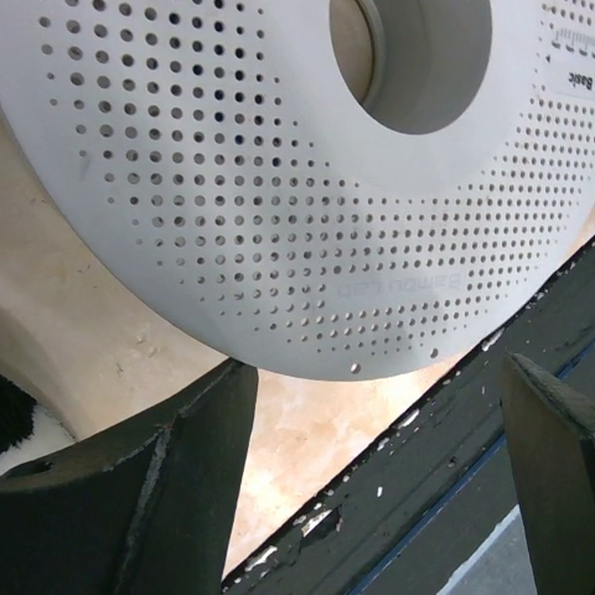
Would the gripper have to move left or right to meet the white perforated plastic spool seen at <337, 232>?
Left
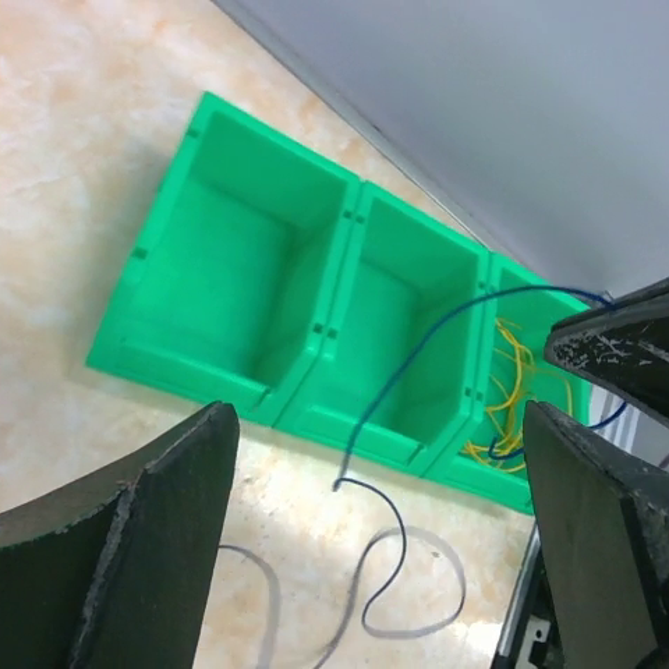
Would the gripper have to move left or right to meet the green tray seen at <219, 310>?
Left
